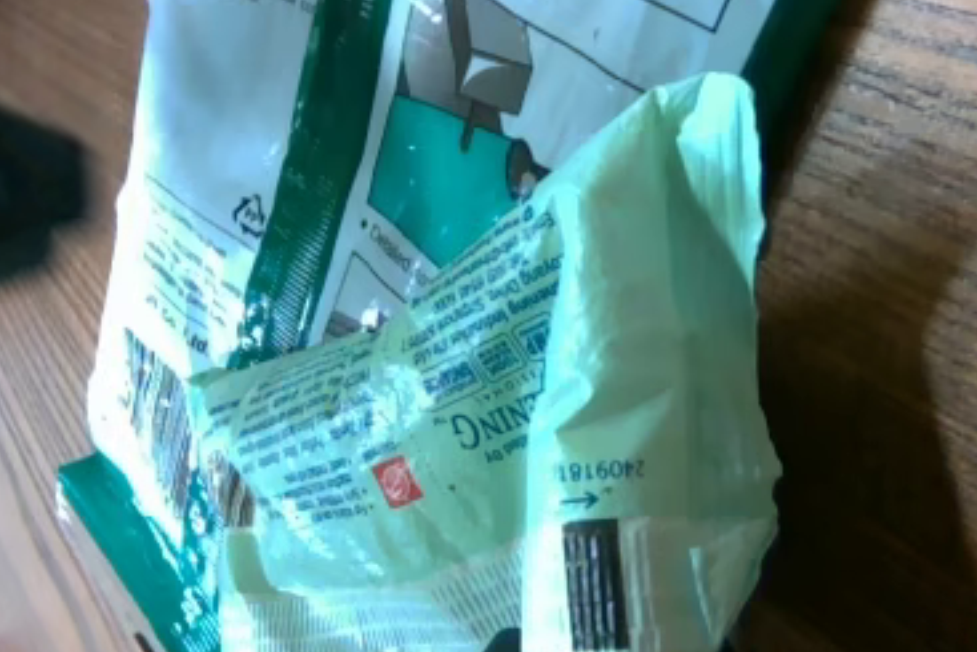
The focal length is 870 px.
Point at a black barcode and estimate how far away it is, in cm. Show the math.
Pixel: (589, 538)
Edges: (590, 523), (600, 650)
Span in the image = sqrt((600 - 590)**2 + (650 - 523)**2) = 127 px
Actual span ~ 1.1 cm
Distance = focal length * actual span / span in the image = 870 * 1.1 / 127 = 7.5 cm
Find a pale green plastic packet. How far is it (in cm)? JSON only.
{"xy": [501, 459], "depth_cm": 9.5}
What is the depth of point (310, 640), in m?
0.113
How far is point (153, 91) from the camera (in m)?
0.171
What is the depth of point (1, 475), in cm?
32.9
